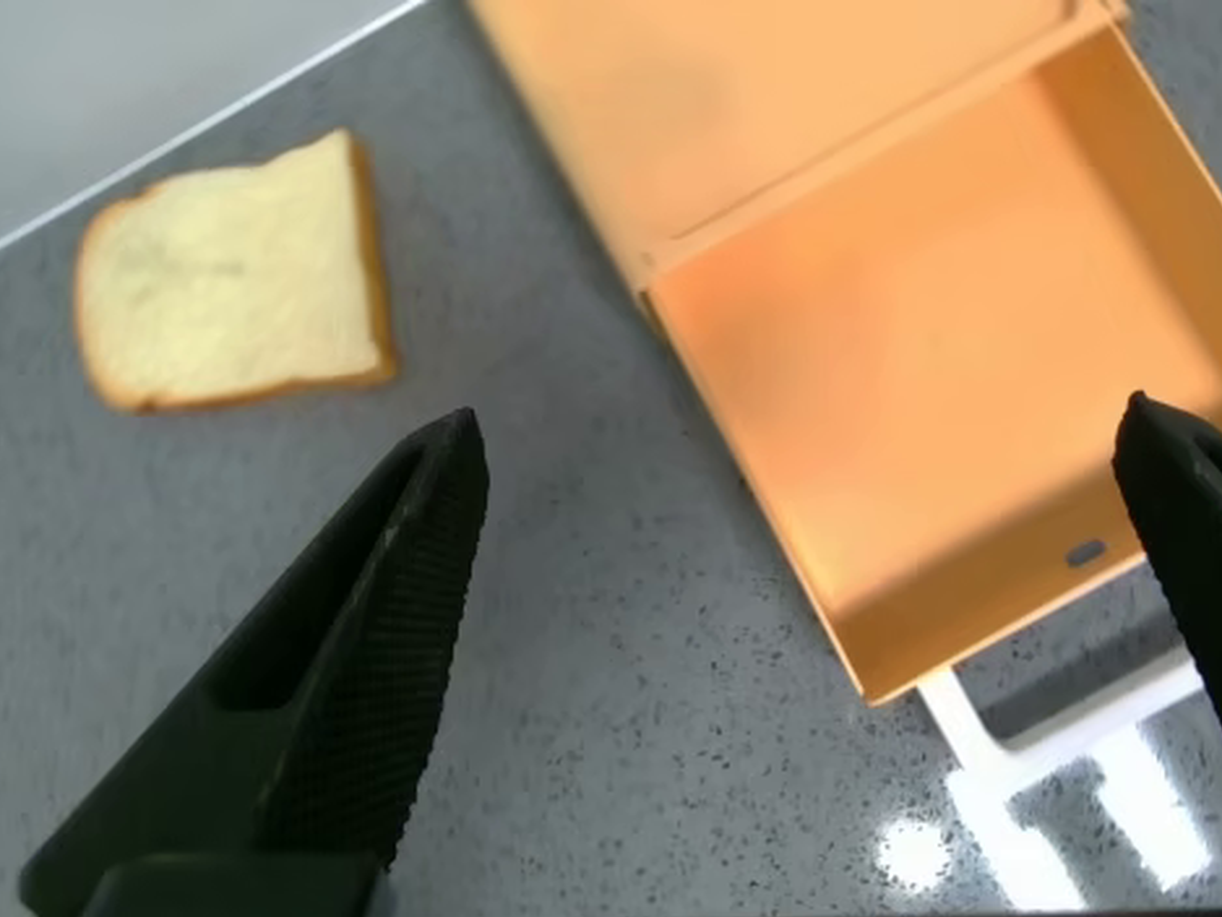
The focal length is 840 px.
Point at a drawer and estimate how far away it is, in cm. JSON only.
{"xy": [1012, 366], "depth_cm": 35.1}
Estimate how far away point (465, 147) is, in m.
0.383
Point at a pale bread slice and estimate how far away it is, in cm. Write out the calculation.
Pixel: (233, 274)
Endpoints: (74, 301), (377, 253)
Apparent size = sqrt((377 - 74)**2 + (301 - 253)**2) = 307 px
Real size ~ 13.7 cm
Depth = focal length * real size / apparent size = 840 * 13.7 / 307 = 37.5 cm
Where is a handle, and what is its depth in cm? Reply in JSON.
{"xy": [1098, 722], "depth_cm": 30.4}
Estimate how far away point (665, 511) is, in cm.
35.5
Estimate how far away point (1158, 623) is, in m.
0.336
